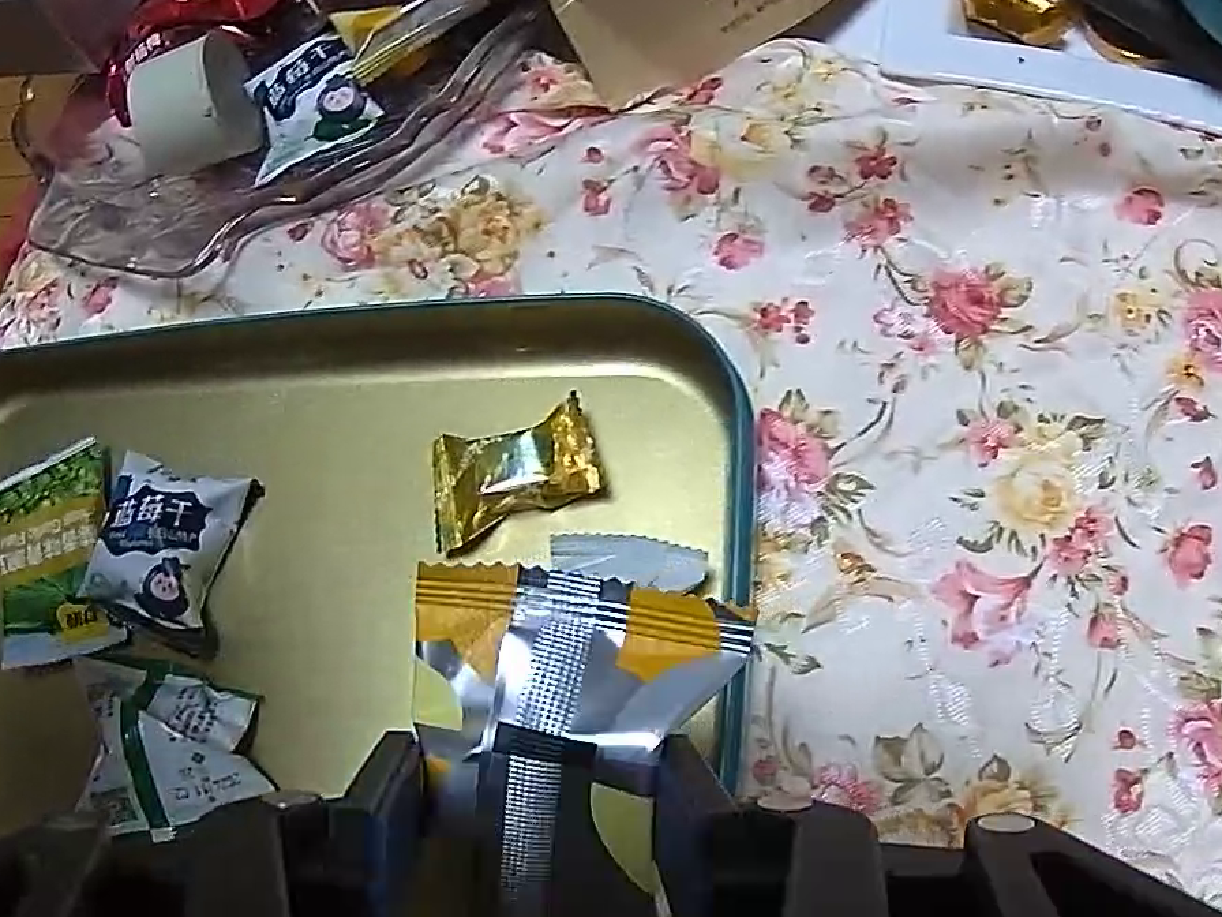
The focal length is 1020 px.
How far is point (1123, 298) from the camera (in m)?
0.252
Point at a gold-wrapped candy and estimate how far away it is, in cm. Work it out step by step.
Position in the image: (514, 472)
Endpoints: (432, 501), (598, 447)
Apparent span = sqrt((598 - 432)^2 + (501 - 447)^2) = 175 px
Actual span ≈ 4.9 cm
Depth = focal length * actual span / apparent span = 1020 * 4.9 / 175 = 28.6 cm
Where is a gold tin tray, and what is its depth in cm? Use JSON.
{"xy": [300, 381], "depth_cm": 31.2}
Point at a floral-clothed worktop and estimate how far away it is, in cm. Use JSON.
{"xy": [1064, 381], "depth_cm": 25.1}
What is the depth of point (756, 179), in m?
0.279
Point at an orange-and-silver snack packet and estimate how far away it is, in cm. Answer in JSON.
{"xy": [566, 674], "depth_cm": 13.3}
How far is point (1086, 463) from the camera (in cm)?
24.4
